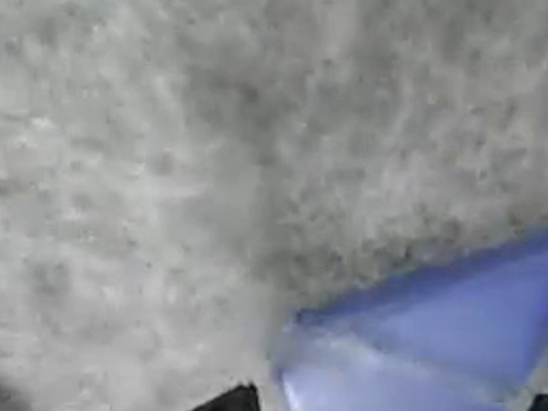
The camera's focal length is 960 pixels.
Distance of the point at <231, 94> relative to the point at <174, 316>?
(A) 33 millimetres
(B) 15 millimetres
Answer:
(A)
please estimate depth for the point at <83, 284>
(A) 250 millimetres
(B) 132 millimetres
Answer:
(B)
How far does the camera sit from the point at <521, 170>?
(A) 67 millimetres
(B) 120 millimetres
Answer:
(B)
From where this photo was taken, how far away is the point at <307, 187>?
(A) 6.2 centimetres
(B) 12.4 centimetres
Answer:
(B)
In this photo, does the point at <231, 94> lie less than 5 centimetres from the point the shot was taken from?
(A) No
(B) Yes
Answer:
(A)
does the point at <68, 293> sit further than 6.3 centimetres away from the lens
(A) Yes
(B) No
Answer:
(A)
